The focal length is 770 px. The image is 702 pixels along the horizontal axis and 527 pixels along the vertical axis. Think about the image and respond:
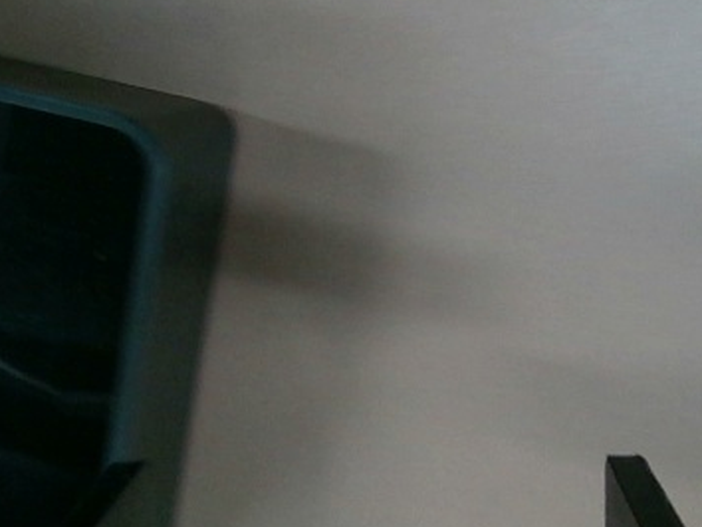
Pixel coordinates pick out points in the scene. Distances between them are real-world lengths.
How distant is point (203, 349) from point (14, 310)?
70 millimetres

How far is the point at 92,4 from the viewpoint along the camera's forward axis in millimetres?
277

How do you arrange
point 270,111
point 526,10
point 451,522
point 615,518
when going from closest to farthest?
point 615,518, point 526,10, point 270,111, point 451,522

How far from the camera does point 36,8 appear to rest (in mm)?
280

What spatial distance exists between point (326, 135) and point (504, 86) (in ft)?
0.22

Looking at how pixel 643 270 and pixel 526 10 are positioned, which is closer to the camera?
pixel 526 10

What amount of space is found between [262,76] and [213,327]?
0.325 ft

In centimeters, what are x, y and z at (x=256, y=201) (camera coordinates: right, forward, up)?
(-3.4, 28.9, 2.4)

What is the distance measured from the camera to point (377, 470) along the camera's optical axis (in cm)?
31.9

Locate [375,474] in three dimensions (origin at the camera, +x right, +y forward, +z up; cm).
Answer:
(1.1, 31.9, -8.5)

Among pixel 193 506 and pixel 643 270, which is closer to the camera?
pixel 643 270

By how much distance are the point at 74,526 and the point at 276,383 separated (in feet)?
0.59

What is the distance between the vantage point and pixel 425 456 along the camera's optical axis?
0.31 m

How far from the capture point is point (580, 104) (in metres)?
0.27

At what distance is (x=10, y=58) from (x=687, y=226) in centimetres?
25.6

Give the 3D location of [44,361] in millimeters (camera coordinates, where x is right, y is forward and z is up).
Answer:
(-114, 306, -36)

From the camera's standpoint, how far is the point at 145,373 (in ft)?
0.72

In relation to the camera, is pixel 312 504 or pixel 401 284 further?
pixel 312 504

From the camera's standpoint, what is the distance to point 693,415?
294 millimetres

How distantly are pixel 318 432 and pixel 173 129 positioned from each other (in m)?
0.15

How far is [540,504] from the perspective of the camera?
314 mm

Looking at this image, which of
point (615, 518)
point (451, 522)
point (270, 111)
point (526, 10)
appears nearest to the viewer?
point (615, 518)

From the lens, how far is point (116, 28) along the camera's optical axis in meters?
0.28
